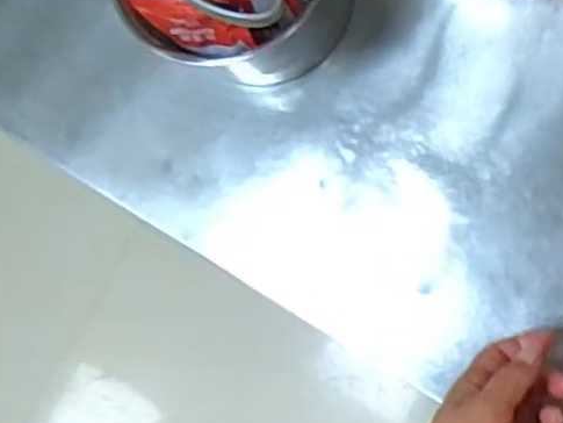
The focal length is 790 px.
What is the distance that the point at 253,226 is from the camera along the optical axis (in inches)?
23.14

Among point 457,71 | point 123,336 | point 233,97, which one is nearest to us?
point 457,71

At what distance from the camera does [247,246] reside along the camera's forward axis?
58.4 centimetres

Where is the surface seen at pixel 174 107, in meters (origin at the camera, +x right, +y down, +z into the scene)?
(-0.079, -0.080, 0.642)

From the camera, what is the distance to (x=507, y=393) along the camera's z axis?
41.4 centimetres

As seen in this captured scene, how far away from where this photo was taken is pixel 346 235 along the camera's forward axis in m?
0.565

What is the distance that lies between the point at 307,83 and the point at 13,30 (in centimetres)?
25.4

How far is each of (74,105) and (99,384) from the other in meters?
0.990

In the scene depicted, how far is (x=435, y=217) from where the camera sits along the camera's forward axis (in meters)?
0.547

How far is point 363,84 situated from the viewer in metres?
0.585

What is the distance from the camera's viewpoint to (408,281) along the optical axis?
54.7 cm

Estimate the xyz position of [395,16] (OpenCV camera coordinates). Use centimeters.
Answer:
(8.6, -14.6, 58.8)

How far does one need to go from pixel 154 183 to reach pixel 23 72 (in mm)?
155

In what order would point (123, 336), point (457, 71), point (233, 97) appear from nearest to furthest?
1. point (457, 71)
2. point (233, 97)
3. point (123, 336)

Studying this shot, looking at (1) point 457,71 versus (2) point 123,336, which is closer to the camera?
(1) point 457,71

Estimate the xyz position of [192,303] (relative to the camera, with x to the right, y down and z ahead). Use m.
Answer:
(-0.163, 0.178, 1.586)

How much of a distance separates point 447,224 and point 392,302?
67 mm

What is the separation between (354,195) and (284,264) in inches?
2.73

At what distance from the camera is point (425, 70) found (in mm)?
566

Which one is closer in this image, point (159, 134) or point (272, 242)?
point (272, 242)

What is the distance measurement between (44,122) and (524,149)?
0.380 meters

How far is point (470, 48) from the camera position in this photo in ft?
1.825

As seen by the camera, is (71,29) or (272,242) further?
(71,29)
